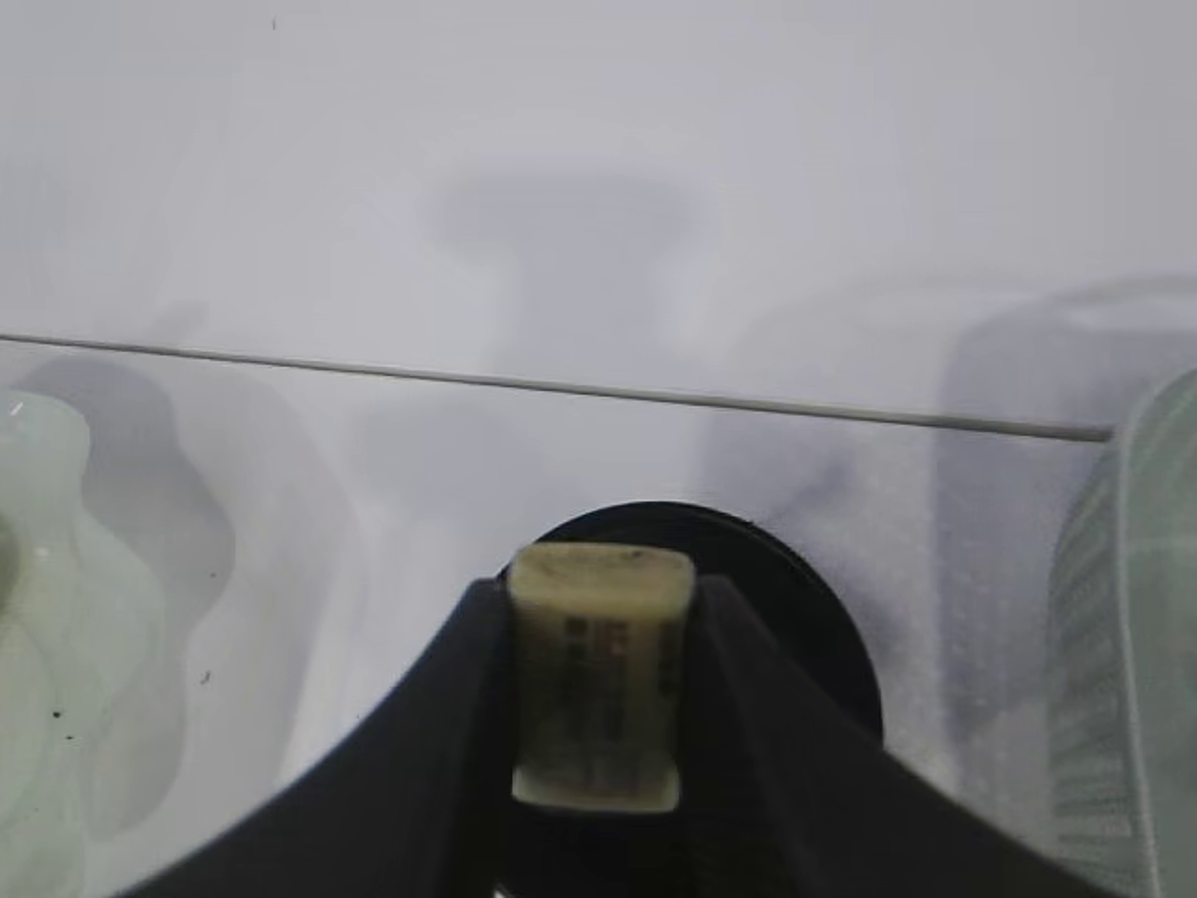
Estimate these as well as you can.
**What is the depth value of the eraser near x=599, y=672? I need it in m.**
about 0.109 m

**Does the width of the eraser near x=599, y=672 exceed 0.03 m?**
no

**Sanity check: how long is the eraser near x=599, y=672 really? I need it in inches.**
about 1.3 in

